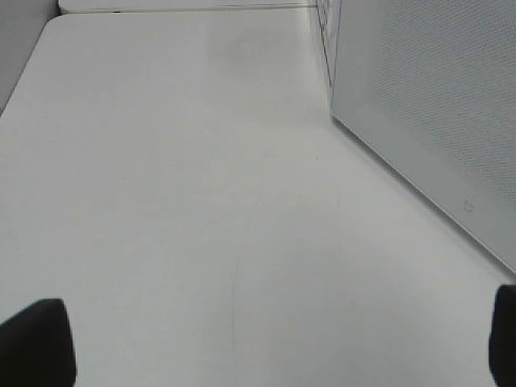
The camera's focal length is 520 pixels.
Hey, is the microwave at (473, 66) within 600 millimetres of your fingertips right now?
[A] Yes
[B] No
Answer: [A]
